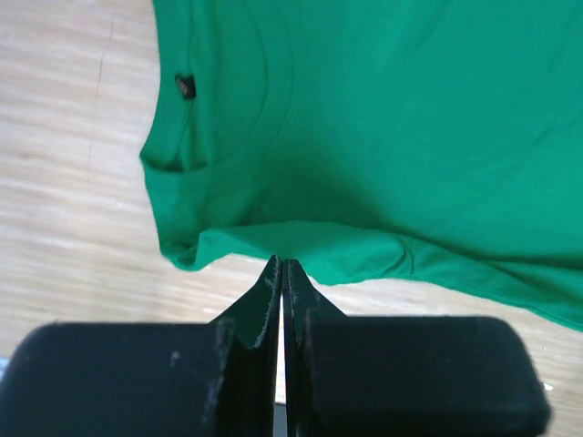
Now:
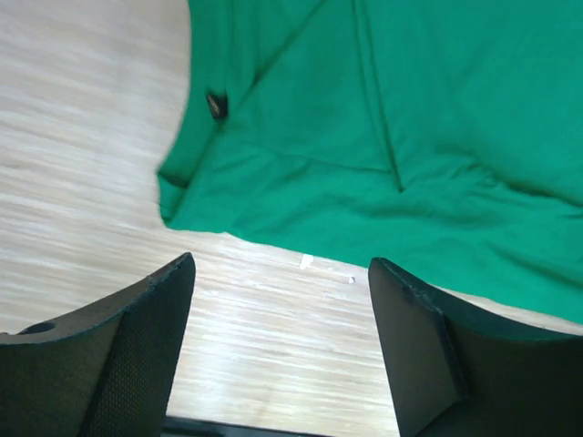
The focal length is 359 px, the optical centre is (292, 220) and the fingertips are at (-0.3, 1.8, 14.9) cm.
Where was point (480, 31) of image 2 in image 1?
out of view
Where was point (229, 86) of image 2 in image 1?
[193, 69]
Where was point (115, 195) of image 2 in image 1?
[110, 177]
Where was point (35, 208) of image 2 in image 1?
[45, 193]
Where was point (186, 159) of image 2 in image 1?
[164, 140]
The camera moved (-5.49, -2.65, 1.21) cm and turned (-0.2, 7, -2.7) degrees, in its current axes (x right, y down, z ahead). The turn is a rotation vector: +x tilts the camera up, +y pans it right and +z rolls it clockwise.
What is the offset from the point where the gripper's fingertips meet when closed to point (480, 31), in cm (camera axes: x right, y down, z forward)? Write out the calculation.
Match in image 1: out of view, so can't triangulate
Estimated depth ≈ 23.7 cm
Right of the camera ≈ 12.6 cm
Down from the camera ≈ -12.7 cm
From the fingertips = (right, down, depth) − fingertips = (12.6, -12.7, 23.7) − (-0.3, 1.8, 14.9) = (12.9, -14.5, 8.8) cm
Between the fingers? no
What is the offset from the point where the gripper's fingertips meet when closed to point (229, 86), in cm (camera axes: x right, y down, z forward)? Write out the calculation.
Match in image 1: (193, 69)
Lens distortion: small
Without the rotation = (193, 69) rotated by (0.2, -7, 2.7) degrees = (151, 55)
Shift in x = 151 − 229 = -78 px
Pixels from centre = 151 − 292 = -141 px
Depth = (focal length × move right − pixels from centre × move ahead) / shift = (359 × (-5.49) − (-141) × 1.21) / (-78) = (-1970.91 − (-170.61)) / (-78) = -1800.3 / (-78) = 23.1 cm
Right of the camera = (x − centre x) × depth / focal length = (229 − 292) × 23.1 / 359 = -4.1 cm
Down from the camera = (y − centre y) × depth / focal length = (86 − 220) × 23.1 / 359 = -8.6 cm
From the fingertips = (right, down, depth) − fingertips = (-4.1, -8.6, 23.1) − (-0.3, 1.8, 14.9) = (-3.8, -10.4, 8.2) cm
Between the fingers? no
